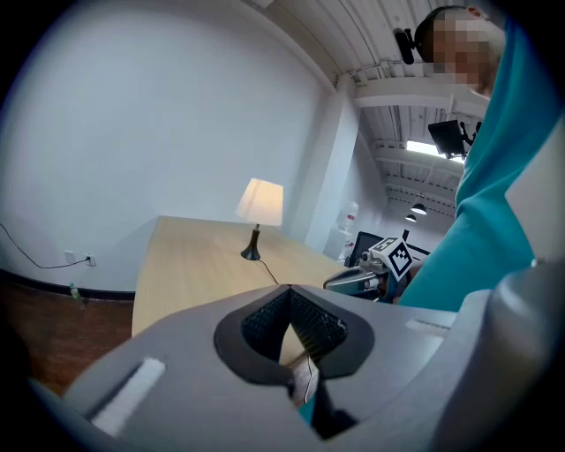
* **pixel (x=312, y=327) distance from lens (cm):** 7
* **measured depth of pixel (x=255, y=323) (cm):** 6
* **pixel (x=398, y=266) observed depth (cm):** 22
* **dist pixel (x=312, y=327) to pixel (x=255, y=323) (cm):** 4
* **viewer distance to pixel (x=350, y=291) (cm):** 23
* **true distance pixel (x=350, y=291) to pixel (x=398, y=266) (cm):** 12
